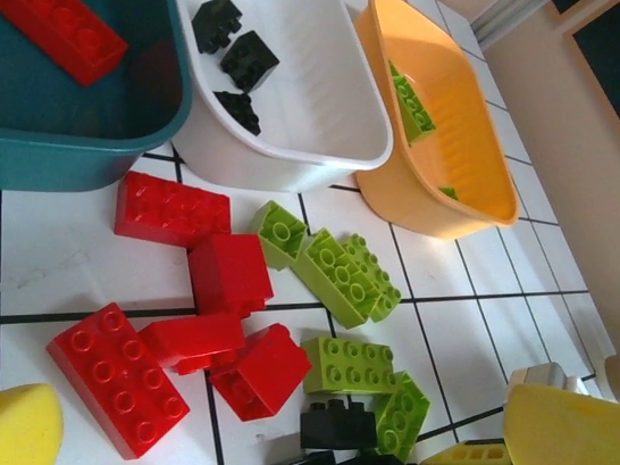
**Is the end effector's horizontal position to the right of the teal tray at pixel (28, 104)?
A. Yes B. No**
A. Yes

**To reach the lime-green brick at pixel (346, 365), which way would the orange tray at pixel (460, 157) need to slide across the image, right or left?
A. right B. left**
B. left

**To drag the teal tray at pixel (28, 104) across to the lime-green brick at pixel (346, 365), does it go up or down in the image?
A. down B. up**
A. down

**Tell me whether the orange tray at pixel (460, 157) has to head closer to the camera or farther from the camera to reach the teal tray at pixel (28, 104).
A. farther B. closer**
B. closer

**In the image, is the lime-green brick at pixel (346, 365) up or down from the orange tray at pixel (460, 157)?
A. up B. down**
B. down

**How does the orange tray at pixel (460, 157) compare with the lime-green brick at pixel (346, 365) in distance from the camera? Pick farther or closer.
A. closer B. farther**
B. farther

